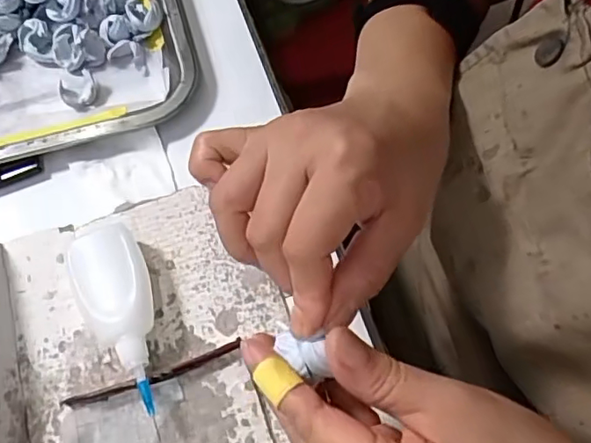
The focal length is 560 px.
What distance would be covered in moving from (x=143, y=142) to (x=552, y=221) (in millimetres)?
246

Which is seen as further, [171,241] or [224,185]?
[171,241]

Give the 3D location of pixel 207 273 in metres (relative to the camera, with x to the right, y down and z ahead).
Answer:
(-0.053, 0.031, 0.338)

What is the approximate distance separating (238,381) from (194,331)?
0.124ft

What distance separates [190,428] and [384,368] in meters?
0.126

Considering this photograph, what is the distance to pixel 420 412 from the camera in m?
0.222

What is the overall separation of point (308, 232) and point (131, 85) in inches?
9.03

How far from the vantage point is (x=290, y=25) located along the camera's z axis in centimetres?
66.9

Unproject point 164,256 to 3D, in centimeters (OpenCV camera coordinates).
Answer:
(-8.0, 2.1, 34.1)

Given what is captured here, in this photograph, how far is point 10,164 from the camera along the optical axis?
1.136ft

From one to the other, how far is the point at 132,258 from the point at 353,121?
0.155m

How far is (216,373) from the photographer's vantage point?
1.019 feet

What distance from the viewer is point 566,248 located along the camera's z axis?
225mm

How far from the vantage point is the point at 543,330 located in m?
0.240

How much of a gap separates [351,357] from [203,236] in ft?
0.485

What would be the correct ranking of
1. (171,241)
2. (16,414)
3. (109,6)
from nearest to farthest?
(16,414) < (171,241) < (109,6)

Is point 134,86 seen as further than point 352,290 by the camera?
Yes

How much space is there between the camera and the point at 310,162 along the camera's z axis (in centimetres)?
21.8

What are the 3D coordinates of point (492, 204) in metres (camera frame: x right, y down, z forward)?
(0.088, -0.009, 0.268)

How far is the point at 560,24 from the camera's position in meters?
0.240

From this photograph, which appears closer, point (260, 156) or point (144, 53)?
point (260, 156)

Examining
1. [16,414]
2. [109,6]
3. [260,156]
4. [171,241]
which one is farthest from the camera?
[109,6]

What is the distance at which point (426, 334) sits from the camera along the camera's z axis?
39.5 centimetres
